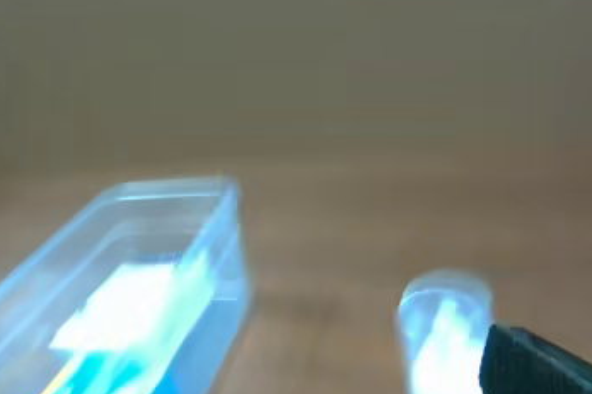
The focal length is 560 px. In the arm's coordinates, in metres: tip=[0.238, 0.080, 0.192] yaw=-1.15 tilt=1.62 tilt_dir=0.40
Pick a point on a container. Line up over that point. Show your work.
Container: at (91, 345)
Spot straight below the gripper: below the picture
Gap right in the picture ≈ -0.141 m
Gap up in the picture ≈ 0.223 m
Picture right, in the arm's axes = (cos(yaw), sin(yaw)) = (cos(-1.15), sin(-1.15)) = (0.408, -0.913)
Picture up, in the arm's axes = (-sin(yaw), cos(yaw)) = (0.913, 0.408)
Move = gap right · picture right + gap up · picture up = -0.141 · (0.408, -0.913) + 0.223 · (0.913, 0.408) = (0.146, 0.220) m
Target = tip + move = (0.238, 0.080) + (0.146, 0.220) = (0.384, 0.300) m
Distance to move = √(0.146² + 0.220²) = 0.264 m
Lined up before moving (within 0.02 m)? 0.264 ≥ 0.02, so no
